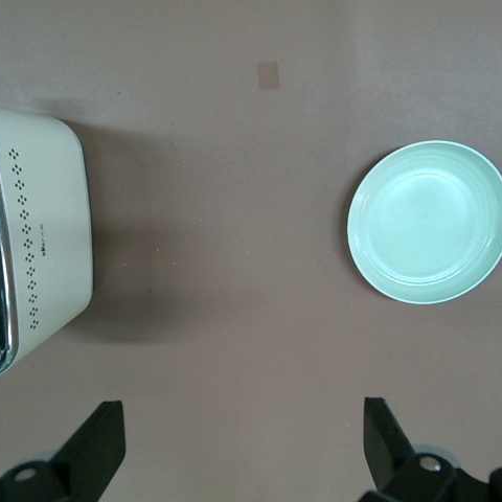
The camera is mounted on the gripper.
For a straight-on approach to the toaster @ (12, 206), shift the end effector 8 in left and 3 in up.
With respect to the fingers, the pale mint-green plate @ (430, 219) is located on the right.
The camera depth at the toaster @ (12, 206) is 14 in.
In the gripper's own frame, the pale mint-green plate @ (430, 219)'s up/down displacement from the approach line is 3 in up.
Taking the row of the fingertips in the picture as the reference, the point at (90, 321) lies above it.
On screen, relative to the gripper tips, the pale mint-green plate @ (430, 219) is higher.
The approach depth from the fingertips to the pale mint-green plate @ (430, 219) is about 14 in.
